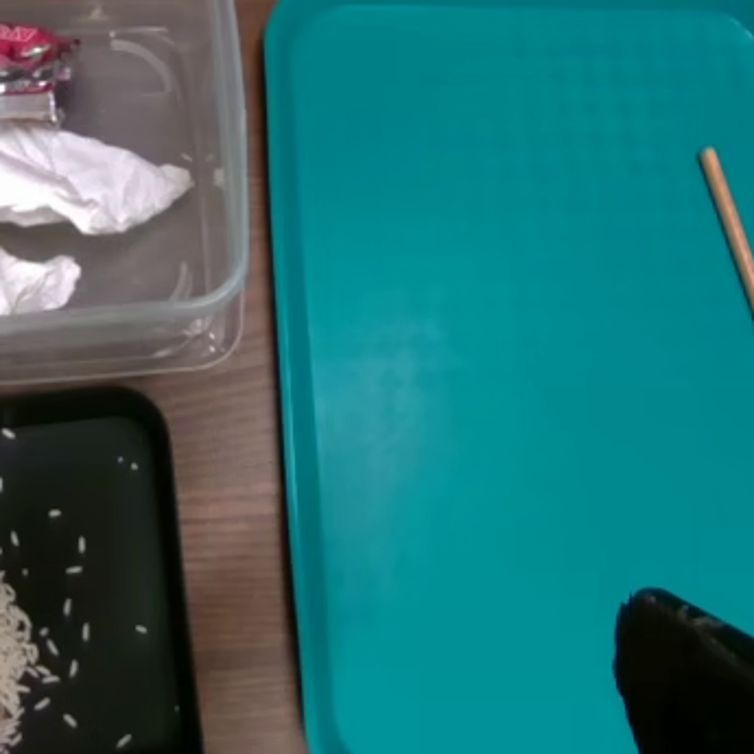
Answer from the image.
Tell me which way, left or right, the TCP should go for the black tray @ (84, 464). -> left
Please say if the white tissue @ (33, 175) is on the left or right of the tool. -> left
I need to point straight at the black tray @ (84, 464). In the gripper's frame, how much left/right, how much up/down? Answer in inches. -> left: 3.5 in, down: 4.4 in
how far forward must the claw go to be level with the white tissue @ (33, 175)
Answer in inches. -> approx. 9.1 in
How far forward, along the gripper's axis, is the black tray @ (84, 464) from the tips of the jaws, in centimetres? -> approx. 20.0 cm
